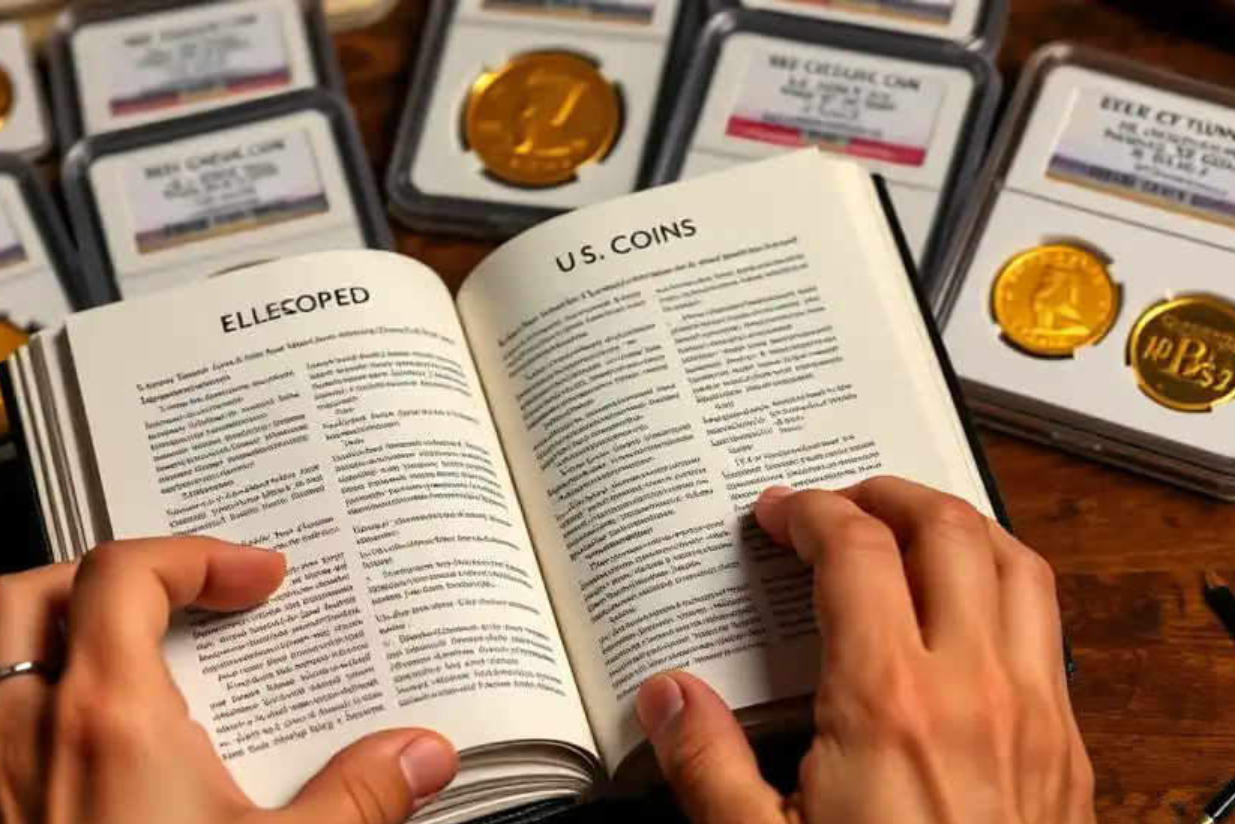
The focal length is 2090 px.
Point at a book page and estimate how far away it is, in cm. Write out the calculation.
Location: (704, 415)
Opposite edges: (611, 764), (773, 161)
Apparent span = √((773 − 611)² + (764 − 161)²) = 624 px
Physical span ≈ 11.4 cm
Distance from the camera = focal length × physical span / apparent span = 2090 × 11.4 / 624 = 38.2 cm
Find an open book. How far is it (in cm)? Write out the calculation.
Location: (503, 467)
Opposite edges: (57, 551), (947, 381)
Apparent span = √((947 − 57)² + (551 − 381)²) = 906 px
Physical span ≈ 16.3 cm
Distance from the camera = focal length × physical span / apparent span = 2090 × 16.3 / 906 = 37.6 cm
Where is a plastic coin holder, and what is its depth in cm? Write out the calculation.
Location: (219, 194)
Opposite edges: (72, 219), (366, 167)
Apparent span = √((366 − 72)² + (219 − 167)²) = 299 px
Physical span ≈ 6.4 cm
Distance from the camera = focal length × physical span / apparent span = 2090 × 6.4 / 299 = 44.7 cm
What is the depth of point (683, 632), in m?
0.361
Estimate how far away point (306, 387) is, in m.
0.375
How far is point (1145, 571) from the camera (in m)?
0.411
